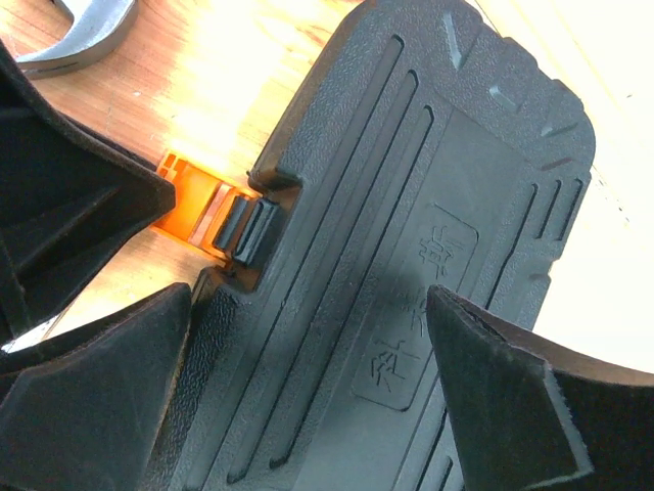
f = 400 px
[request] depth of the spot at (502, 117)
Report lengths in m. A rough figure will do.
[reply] ~0.16 m
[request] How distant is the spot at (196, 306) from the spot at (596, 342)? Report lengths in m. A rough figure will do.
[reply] ~0.29 m
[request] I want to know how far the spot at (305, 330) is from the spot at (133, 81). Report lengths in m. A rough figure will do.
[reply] ~0.13 m
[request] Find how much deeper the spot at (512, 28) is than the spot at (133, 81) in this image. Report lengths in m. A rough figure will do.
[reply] ~0.05 m
